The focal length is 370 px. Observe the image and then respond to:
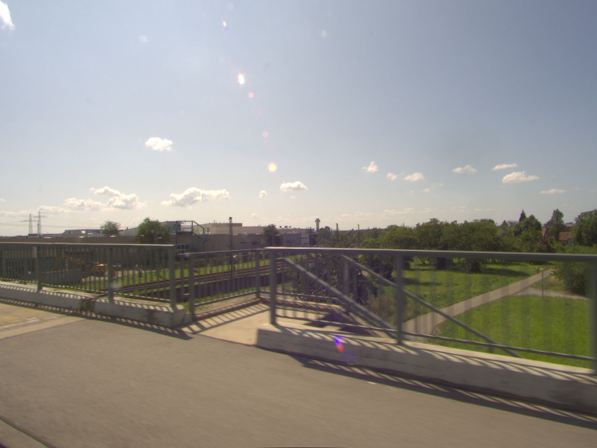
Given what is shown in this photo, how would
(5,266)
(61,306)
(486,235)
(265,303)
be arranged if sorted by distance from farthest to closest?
(486,235), (265,303), (5,266), (61,306)

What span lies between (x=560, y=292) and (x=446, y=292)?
19096 mm

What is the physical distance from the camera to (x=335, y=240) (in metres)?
34.7

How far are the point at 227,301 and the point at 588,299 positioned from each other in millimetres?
51186

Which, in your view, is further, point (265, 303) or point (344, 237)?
point (265, 303)

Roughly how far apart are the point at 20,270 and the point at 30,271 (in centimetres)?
63

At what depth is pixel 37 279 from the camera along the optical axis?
24.9 feet

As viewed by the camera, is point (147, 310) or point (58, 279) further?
point (147, 310)

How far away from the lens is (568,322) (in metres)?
35.9

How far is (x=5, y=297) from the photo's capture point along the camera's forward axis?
7.76 m

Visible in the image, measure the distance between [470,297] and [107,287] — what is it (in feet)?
172

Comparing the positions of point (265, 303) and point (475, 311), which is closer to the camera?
point (475, 311)

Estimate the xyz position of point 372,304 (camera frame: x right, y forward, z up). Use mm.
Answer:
(7795, 38174, -8122)

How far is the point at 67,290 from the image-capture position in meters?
7.13

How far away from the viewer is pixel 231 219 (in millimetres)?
77468

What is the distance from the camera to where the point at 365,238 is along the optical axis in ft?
226

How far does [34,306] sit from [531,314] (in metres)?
45.2

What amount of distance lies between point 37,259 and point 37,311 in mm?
1609

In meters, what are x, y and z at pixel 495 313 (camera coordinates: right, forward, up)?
(21.67, 39.98, -9.45)

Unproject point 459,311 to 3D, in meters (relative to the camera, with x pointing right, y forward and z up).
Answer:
(18.70, 42.20, -9.76)

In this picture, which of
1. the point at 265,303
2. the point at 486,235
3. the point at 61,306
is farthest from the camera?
the point at 486,235

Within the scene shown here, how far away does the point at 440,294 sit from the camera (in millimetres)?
50310

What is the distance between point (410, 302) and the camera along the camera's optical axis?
1712 inches
